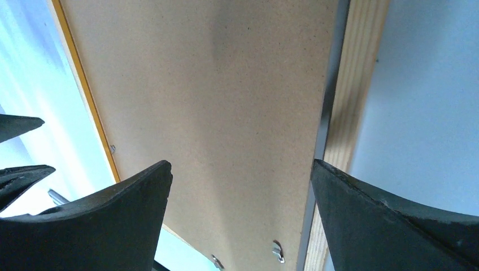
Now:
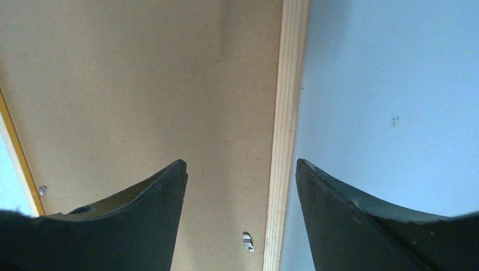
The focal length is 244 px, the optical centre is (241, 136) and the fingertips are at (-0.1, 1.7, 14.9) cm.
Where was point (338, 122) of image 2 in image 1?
[426, 108]
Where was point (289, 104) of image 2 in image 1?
[356, 81]
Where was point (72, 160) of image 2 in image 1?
[128, 126]
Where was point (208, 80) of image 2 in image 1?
[239, 54]
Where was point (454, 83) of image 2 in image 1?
out of view
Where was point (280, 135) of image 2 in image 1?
[339, 120]
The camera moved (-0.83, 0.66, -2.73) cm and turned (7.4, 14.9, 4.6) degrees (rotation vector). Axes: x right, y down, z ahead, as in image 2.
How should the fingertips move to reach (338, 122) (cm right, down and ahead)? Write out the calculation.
Same point in image 1: (426, 108)
Lens distortion: small
Without the rotation = (426, 108) rotated by (-7.4, -14.9, -4.6) degrees = (339, 131)
Parallax in y = 131 - 122 = 9 px, too small to triangulate
Depth ~ 17.7 cm
Right of the camera = (x - centre x) * depth / focal length = (338 - 241) * 17.7 / 244 = 7.0 cm
Down from the camera = (y - centre y) * depth / focal length = (122 - 136) * 17.7 / 244 = -1.0 cm
From the fingertips = (right, down, depth) - fingertips = (7.0, -1.0, 17.7) - (-0.1, 1.7, 14.9) = (7.1, -2.7, 2.8) cm
Between the fingers? no
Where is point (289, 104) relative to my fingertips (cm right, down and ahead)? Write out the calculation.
Same point in image 1: (356, 81)
Lens distortion: small
Without the rotation = (356, 81) rotated by (-7.4, -14.9, -4.6) degrees = (281, 111)
Parallax in x = 281 - 289 = -8 px, too small to triangulate
Depth ~ 18.3 cm
Right of the camera = (x - centre x) * depth / focal length = (289 - 241) * 18.3 / 244 = 3.6 cm
Down from the camera = (y - centre y) * depth / focal length = (104 - 136) * 18.3 / 244 = -2.4 cm
From the fingertips = (right, down, depth) - fingertips = (3.6, -2.4, 18.3) - (-0.1, 1.7, 14.9) = (3.7, -4.1, 3.4) cm
Between the fingers? no
